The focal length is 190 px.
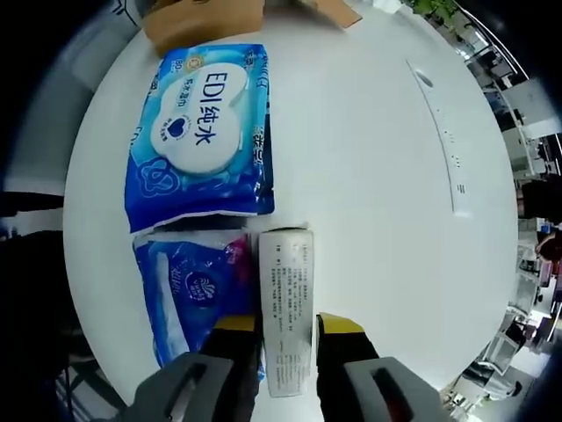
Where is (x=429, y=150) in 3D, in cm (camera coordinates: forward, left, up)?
(17.7, -18.6, 10.0)

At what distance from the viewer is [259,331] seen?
0.084m

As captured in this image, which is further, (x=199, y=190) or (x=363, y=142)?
(x=363, y=142)

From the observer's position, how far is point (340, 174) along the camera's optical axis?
15.8 cm

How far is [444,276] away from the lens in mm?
180

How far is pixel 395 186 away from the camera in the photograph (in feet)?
0.548

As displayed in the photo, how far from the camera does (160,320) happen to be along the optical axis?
3.37 inches

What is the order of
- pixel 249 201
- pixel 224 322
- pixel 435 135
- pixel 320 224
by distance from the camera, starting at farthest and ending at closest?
pixel 435 135
pixel 320 224
pixel 249 201
pixel 224 322

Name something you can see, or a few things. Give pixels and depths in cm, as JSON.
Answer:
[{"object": "slim white carton", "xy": [285, 308], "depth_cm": 8.9}]

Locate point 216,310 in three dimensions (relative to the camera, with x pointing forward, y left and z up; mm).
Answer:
(91, 40, -47)

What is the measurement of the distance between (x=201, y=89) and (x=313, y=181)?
125mm

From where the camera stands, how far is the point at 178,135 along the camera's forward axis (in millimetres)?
103

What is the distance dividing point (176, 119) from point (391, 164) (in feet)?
0.664

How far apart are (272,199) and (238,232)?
45 millimetres

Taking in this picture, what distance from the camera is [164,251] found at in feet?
0.290

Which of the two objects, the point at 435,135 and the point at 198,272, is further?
the point at 435,135

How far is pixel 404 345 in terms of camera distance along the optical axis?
0.171 meters

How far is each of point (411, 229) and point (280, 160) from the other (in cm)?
15.2
